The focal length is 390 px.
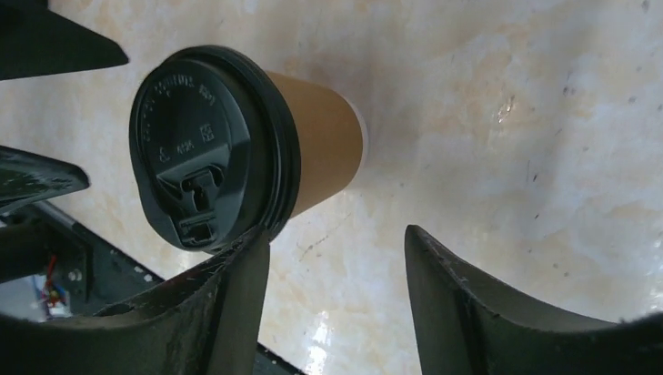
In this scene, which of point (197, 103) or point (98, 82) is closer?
point (197, 103)

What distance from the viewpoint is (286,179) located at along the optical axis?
0.150 metres

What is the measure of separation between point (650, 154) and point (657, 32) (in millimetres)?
49

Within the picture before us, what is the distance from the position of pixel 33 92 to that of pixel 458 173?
50.6 centimetres

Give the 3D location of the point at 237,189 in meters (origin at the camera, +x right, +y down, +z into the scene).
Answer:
(-0.034, 0.001, 0.145)

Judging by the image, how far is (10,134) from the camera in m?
0.524

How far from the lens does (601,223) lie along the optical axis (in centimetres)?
16.9

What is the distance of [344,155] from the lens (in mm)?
204

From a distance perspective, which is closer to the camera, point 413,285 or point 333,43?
point 413,285

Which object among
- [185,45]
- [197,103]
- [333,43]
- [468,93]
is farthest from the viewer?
[185,45]

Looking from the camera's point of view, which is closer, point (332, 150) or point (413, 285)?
point (413, 285)

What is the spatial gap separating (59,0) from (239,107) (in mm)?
394

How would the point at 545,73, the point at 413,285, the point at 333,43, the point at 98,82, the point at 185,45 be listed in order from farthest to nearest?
the point at 98,82
the point at 185,45
the point at 333,43
the point at 545,73
the point at 413,285

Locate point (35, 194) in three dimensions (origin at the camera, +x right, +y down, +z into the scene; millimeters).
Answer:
(-119, 3, 162)

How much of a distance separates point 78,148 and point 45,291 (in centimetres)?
20.6

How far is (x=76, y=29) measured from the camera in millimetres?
187

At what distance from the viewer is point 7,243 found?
445mm

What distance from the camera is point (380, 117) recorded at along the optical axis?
0.729 feet

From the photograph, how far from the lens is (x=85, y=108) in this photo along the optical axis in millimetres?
406

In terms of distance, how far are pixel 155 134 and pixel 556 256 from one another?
0.621 ft

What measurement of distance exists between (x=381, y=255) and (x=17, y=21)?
0.215m

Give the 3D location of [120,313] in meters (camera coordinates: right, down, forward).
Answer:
(-0.037, 0.022, 0.071)

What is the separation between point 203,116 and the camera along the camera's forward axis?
0.495ft
